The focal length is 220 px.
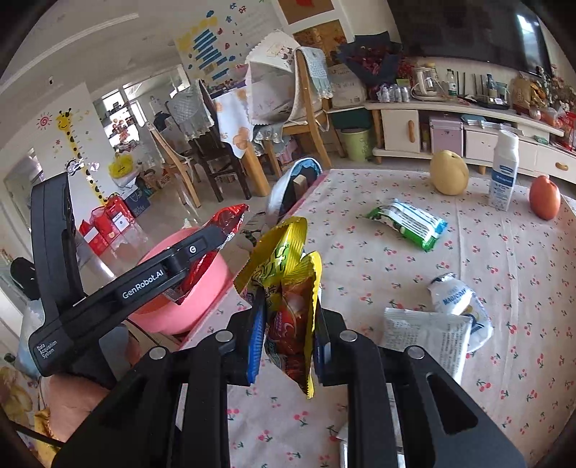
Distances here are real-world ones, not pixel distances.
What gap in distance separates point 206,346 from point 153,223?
8.261 ft

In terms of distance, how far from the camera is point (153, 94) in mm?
3644

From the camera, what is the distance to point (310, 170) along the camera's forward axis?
24.19 inches

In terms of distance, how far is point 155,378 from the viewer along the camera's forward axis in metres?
0.051

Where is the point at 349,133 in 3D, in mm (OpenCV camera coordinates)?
(419, -736, 1399)

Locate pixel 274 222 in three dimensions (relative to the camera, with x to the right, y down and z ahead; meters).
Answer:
(-0.037, -0.038, 0.536)

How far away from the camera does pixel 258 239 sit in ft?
2.397

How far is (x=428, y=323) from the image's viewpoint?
17.1 centimetres

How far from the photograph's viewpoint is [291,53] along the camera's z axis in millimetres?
976

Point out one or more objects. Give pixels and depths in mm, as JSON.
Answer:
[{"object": "yellow snack wrapper", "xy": [288, 288], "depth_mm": 106}, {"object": "cherry-print table", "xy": [402, 279], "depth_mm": 244}]

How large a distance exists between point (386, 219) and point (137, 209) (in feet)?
10.465

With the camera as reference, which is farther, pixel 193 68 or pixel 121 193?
pixel 121 193

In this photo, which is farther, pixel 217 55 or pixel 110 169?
pixel 110 169

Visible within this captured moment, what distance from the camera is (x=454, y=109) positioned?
2.806ft

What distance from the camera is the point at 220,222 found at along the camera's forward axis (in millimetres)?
193

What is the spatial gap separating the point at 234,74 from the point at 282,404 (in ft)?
5.724

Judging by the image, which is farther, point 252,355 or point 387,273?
point 387,273

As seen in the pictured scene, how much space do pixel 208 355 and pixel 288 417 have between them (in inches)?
6.54
